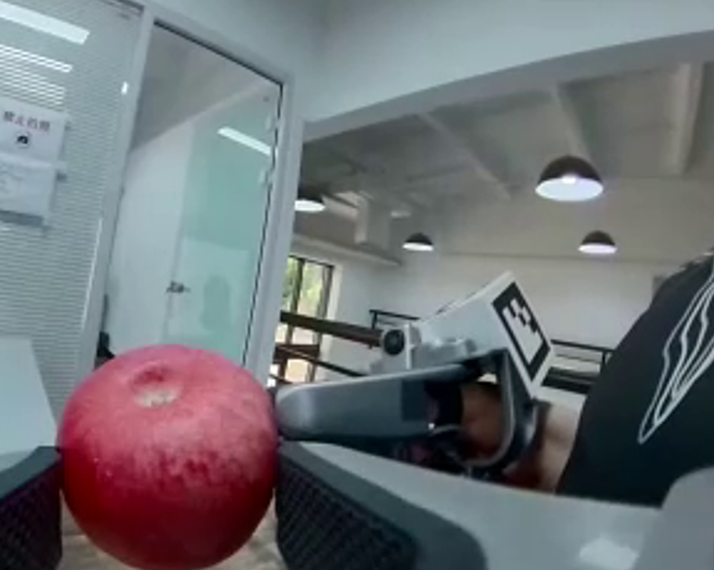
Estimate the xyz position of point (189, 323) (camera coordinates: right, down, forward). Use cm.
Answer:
(-86.7, 21.8, 185.9)

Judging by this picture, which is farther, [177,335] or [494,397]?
[177,335]

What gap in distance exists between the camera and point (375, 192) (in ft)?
17.254

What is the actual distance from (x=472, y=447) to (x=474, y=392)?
3.0 centimetres

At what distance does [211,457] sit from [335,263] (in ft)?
18.216

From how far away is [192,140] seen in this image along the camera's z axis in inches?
69.55

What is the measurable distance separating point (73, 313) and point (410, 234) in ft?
17.228

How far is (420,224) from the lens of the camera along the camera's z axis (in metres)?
5.970

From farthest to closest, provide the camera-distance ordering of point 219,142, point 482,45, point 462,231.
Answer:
point 462,231
point 219,142
point 482,45

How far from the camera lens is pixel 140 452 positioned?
0.288 feet

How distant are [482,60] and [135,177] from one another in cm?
175.8

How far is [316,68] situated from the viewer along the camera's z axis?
2.321 metres

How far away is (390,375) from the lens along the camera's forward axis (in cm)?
20.2

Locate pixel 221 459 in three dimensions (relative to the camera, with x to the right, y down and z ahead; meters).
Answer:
(-0.035, 0.052, 0.099)

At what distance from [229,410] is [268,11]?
2.606m

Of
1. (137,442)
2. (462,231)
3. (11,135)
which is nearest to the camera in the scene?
(137,442)

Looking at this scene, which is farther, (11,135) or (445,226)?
(445,226)

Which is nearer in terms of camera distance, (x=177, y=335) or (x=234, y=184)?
(x=177, y=335)

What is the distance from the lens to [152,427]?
92 mm

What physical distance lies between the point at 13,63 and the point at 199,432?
1757mm

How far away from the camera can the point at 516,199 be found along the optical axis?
17.593ft

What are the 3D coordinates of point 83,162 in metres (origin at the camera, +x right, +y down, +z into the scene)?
(-1.085, -0.529, 1.205)

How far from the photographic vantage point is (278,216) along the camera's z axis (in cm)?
213.9
